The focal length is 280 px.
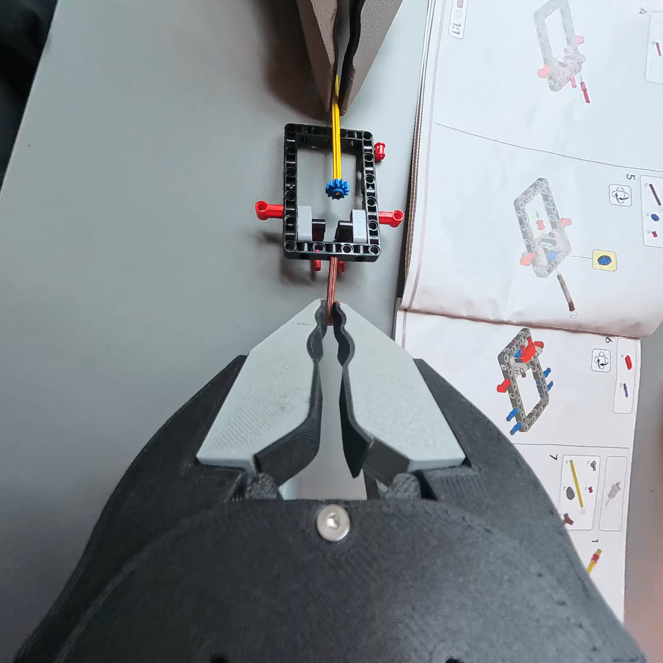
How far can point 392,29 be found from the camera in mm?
189

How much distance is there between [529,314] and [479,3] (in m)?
0.220

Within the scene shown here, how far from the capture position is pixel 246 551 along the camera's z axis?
0.046m

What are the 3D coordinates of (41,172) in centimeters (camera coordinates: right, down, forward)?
(-16.8, -9.2, 16.1)

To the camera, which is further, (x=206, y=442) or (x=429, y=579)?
(x=206, y=442)

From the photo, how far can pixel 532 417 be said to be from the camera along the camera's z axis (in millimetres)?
197

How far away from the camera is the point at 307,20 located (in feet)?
0.480

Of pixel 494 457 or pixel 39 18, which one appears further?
pixel 39 18

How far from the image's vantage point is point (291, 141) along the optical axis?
170 mm

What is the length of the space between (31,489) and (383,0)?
32.9 cm

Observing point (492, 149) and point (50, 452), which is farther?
point (492, 149)

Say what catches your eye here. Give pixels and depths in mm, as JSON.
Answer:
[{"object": "brown axle", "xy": [332, 278], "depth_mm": 159}]

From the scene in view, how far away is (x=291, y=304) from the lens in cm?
18.0

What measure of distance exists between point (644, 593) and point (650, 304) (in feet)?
0.735

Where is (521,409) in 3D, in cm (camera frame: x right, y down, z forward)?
(13.4, 5.5, 19.6)

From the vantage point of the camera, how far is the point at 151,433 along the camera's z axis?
16.9 centimetres

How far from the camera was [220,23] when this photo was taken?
174 mm

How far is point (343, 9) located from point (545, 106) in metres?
0.156
